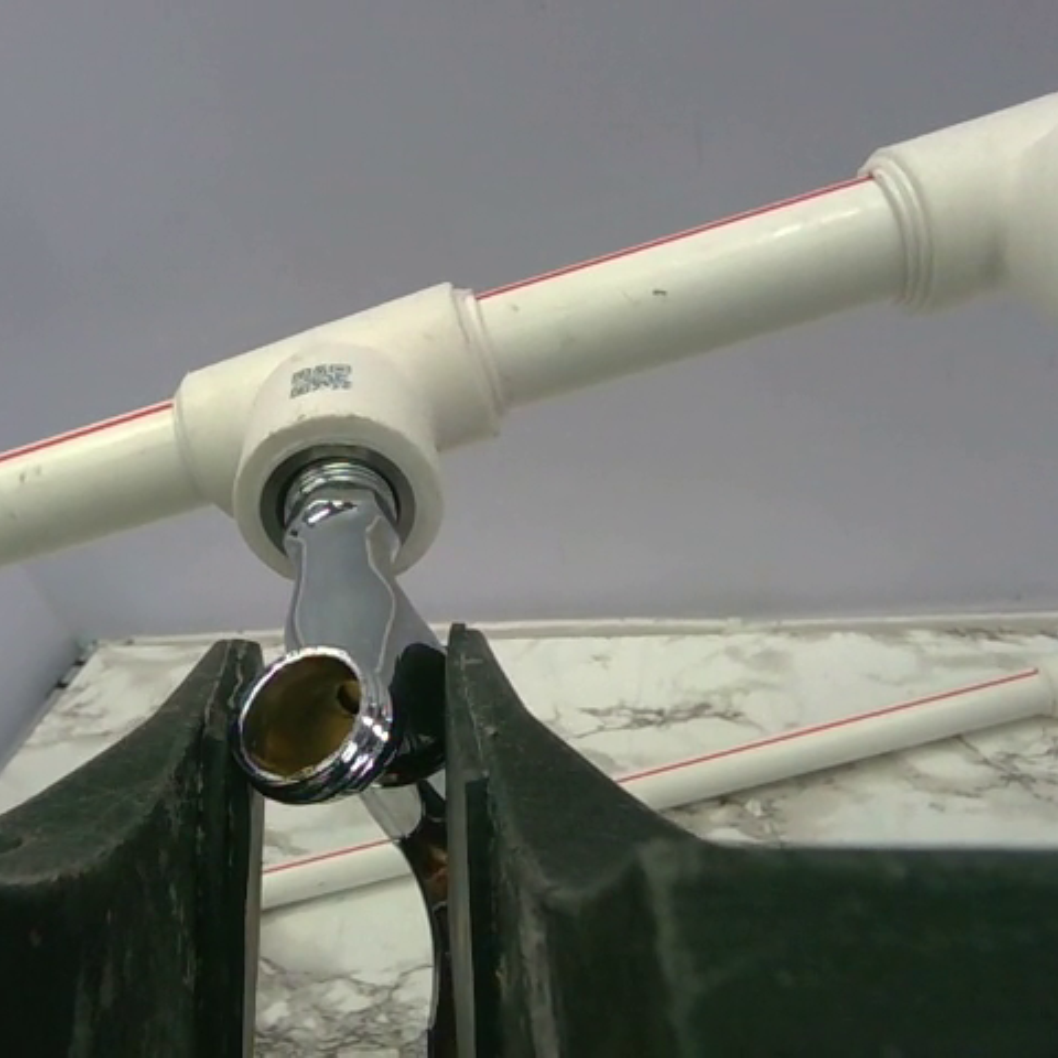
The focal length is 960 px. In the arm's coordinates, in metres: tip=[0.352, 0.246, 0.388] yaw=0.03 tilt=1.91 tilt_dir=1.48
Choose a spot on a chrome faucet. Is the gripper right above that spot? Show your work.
Chrome faucet: at (342, 594)
Going straight down, the gripper lands at: (355, 655)
Offset right in the image ≈ 0.004 m
Offset up in the image ≈ -0.006 m (measured in the arm's xy plane; from this camera angle, the point appears above the landing spot)
Image right, in the arm's axes = (cos(yaw), sin(yaw)) = (cos(0.03), sin(0.03)) = (1.000, 0.030)
Image up, in the arm's axes = (-sin(yaw), cos(yaw)) = (-0.030, 1.000)
Move = offset right × image right + offset up × image up = 0.004 × (1.000, 0.030) + (-0.006) × (-0.030, 1.000) = (0.004, -0.006) m
Goal = tip + move = (0.352, 0.246) + (0.004, -0.006) = (0.356, 0.240) m
Length of the move = √(0.004² + (-0.006)²) = 0.007 m
Lined up (within 0.02 m)? 0.007 < 0.02, so yes
